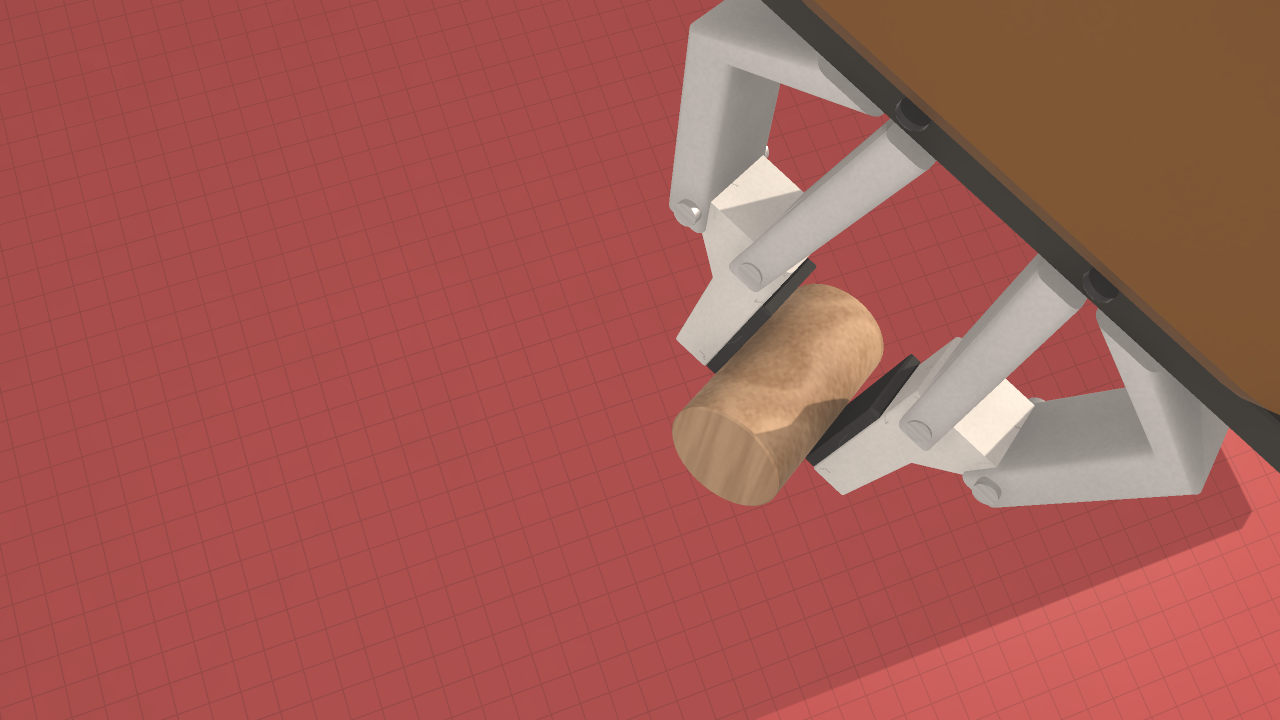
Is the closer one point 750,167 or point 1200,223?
point 1200,223

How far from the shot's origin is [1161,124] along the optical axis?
0.123 meters

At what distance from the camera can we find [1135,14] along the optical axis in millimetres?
118

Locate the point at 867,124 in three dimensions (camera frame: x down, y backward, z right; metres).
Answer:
(-0.277, -1.268, 0.268)

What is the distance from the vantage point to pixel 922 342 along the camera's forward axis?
3.933 ft

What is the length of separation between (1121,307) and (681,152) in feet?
0.233

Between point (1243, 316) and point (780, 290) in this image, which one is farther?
point (780, 290)

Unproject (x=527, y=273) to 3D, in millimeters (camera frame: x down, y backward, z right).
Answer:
(-95, -1181, -123)

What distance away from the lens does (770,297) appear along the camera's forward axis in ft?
0.629

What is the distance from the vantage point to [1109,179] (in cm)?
13.1

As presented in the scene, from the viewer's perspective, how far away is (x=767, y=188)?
0.188 m

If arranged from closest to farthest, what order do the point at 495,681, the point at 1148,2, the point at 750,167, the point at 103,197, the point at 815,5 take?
the point at 1148,2
the point at 815,5
the point at 750,167
the point at 495,681
the point at 103,197

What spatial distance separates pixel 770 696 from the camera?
1081 millimetres

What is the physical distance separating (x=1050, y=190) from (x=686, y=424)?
3.34 inches

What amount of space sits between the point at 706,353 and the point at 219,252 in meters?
1.065

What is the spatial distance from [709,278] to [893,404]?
1.016 metres

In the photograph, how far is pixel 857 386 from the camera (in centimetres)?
21.4
